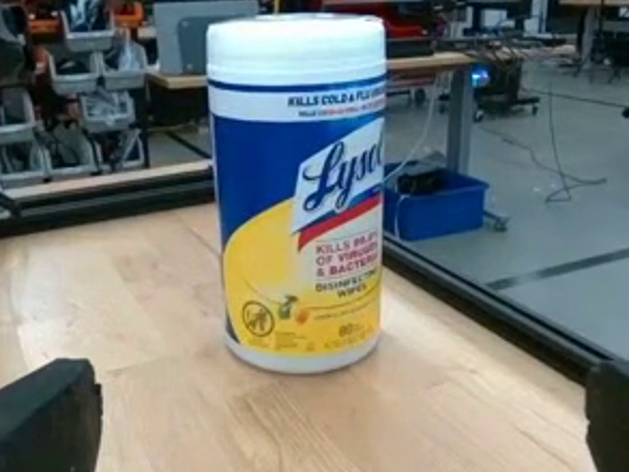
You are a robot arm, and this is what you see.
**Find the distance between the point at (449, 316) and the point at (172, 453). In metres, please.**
0.236 metres

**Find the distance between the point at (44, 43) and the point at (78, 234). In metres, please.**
1.636 metres

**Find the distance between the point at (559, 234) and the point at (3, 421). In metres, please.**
3.020 metres

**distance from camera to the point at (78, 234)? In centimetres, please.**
68.5 centimetres

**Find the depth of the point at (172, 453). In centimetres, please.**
36.2 centimetres

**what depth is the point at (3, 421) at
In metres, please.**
0.075 metres

